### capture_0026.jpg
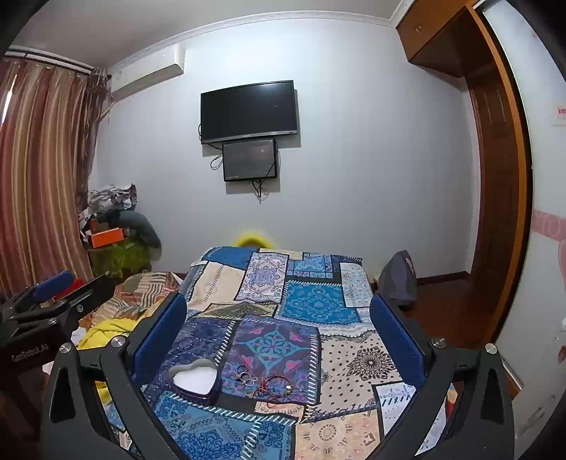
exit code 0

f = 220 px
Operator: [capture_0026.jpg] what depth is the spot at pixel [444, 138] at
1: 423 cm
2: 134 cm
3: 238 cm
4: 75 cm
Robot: 2
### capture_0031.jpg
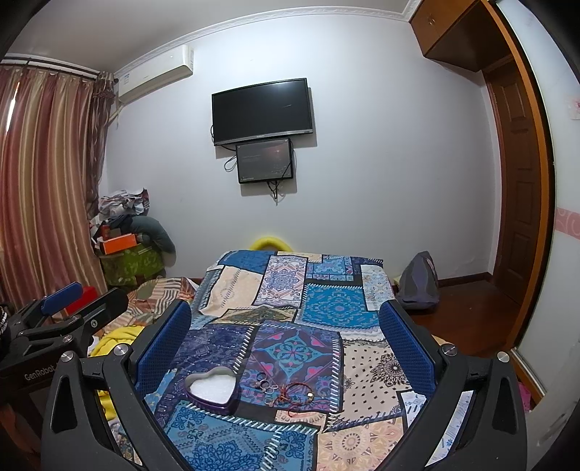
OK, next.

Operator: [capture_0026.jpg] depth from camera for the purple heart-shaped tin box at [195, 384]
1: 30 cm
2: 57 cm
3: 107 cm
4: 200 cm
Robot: 1
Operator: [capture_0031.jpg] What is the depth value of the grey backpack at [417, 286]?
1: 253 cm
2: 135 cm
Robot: 2
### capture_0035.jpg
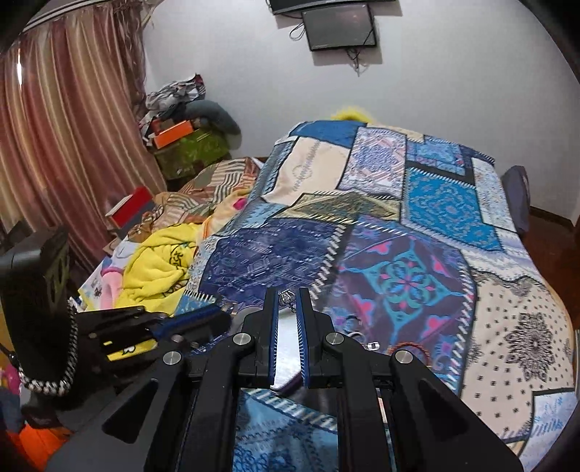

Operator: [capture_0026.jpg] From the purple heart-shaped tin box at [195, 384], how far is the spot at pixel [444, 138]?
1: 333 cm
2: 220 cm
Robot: 2
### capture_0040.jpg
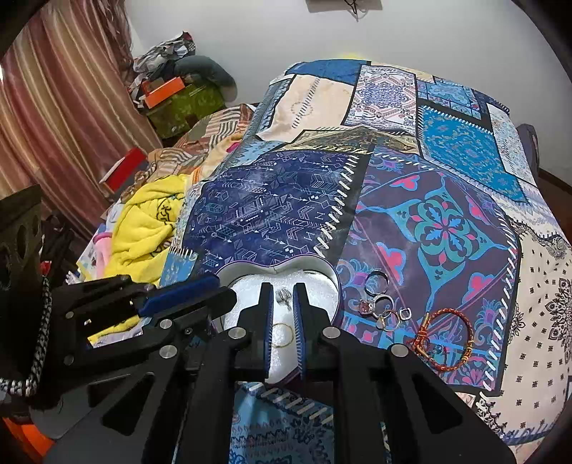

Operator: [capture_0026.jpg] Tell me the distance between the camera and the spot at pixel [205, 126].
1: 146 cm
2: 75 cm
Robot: 1
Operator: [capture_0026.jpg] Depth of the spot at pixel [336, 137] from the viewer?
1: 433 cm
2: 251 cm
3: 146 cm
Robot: 3
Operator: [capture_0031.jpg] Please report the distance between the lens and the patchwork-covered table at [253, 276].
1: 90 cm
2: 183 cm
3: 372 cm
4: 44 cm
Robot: 1
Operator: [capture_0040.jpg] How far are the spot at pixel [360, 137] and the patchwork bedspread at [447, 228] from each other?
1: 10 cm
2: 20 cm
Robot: 2
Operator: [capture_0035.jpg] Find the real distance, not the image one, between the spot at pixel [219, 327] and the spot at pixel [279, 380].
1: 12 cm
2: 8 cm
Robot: 2
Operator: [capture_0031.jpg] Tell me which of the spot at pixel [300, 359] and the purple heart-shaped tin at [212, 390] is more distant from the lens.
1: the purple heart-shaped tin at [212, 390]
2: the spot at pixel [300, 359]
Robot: 2
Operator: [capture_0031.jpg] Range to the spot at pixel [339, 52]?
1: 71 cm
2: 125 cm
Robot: 2
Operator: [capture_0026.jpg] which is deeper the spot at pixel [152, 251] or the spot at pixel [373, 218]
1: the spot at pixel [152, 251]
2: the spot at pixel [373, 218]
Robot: 1
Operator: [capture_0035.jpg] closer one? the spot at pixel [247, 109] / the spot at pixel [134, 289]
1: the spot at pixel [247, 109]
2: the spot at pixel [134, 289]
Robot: 2
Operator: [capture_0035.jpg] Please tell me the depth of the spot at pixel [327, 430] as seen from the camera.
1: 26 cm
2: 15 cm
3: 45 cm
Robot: 2
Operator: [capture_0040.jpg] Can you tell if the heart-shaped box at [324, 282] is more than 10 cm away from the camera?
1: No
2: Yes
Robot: 2
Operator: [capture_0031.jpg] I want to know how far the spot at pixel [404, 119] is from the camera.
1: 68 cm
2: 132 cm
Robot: 2
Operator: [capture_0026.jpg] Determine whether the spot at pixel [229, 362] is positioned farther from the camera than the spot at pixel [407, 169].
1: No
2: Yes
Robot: 1
